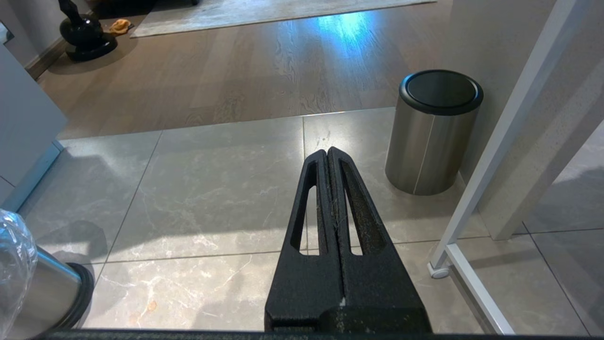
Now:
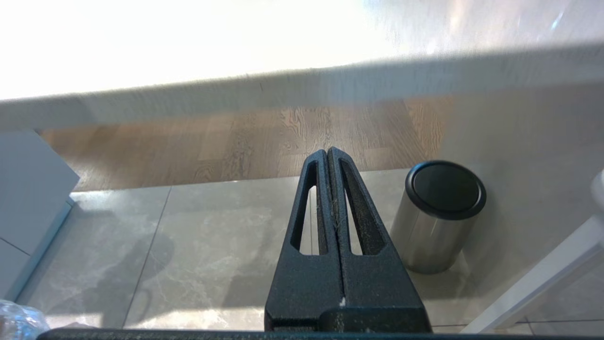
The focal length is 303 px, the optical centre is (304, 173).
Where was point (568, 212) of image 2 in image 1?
[568, 71]
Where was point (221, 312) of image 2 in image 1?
[210, 237]
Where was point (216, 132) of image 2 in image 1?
[208, 83]
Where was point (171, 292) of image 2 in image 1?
[160, 221]
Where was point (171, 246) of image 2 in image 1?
[160, 181]
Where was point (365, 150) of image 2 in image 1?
[360, 92]
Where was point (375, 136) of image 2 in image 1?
[370, 80]
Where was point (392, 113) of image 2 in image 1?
[387, 60]
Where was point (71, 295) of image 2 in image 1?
[57, 227]
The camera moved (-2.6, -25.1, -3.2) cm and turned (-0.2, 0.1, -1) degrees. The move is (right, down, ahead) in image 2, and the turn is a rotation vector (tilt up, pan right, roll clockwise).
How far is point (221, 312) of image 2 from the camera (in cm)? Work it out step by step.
In image 1: (210, 237)
Lens distortion: small
Without the rotation = (210, 237) rotated by (0.2, -0.1, 1) degrees = (208, 234)
Shift in y = 234 − 312 = -78 px
Pixels from centre = 234 − 173 = 61 px
Depth = (focal length × move down − pixels from centre × move ahead) ÷ shift = (303 × (-25.1) − 61 × (-3.2)) ÷ (-78) = (-7605.3 − (-195.2)) ÷ (-78) = -7410.1 ÷ (-78) = 95.0 cm
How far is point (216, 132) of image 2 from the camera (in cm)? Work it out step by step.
In image 1: (208, 83)
Lens distortion: small
Without the rotation = (208, 83) rotated by (0.2, -0.1, 1) degrees = (209, 80)
Shift in y = 80 − 132 = -52 px
Pixels from centre = 80 − 173 = -93 px
Depth = (focal length × move down − pixels from centre × move ahead) ÷ shift = (303 × (-25.1) − (-93) × (-3.2)) ÷ (-52) = (-7605.3 − 297.6) ÷ (-52) = -7902.9 ÷ (-52) = 152.0 cm
